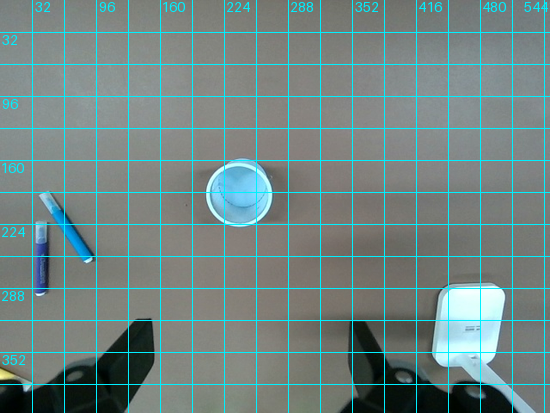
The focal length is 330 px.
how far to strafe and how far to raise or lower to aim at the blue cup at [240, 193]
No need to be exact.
left by 45 millimeters, up by 39 millimeters
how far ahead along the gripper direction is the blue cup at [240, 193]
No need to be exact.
around 395 millimeters
